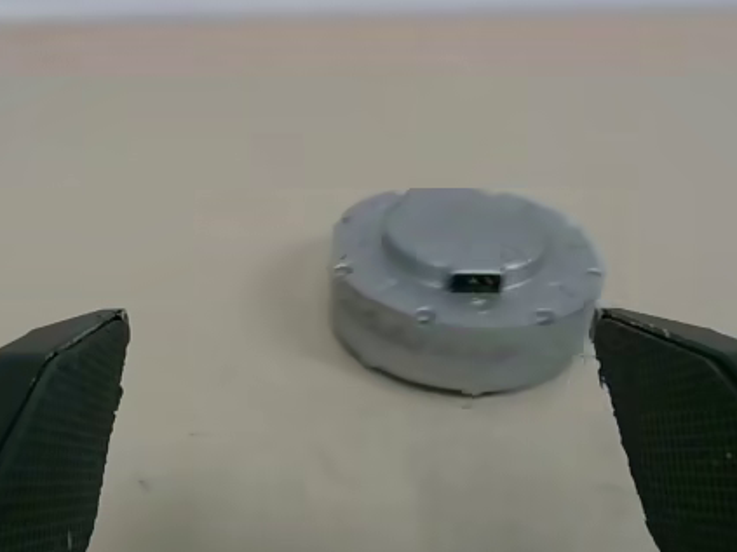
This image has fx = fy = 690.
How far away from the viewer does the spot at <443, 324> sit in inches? Around 6.9 inches.
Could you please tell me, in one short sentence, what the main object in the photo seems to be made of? It seems to be made of grey metal.
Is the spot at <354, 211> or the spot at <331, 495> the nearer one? The spot at <331, 495>.
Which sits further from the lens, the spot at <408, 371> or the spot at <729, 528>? The spot at <408, 371>.
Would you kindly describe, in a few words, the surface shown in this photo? A plain, smooth beige surface
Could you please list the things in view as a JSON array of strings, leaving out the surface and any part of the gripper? ["round grey housing with a raised centre and a small black connector"]
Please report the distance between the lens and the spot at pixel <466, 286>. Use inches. Around 7.2 inches.
